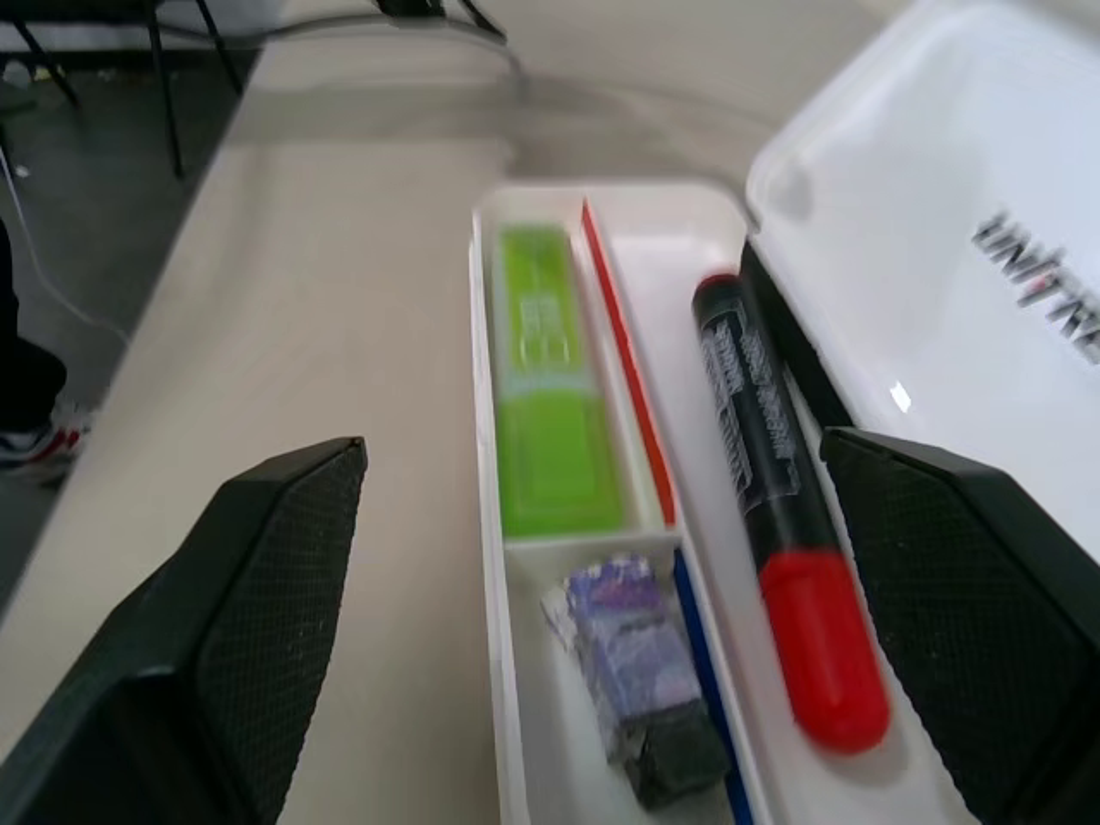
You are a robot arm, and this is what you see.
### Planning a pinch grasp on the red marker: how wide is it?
approximately 1.8 cm

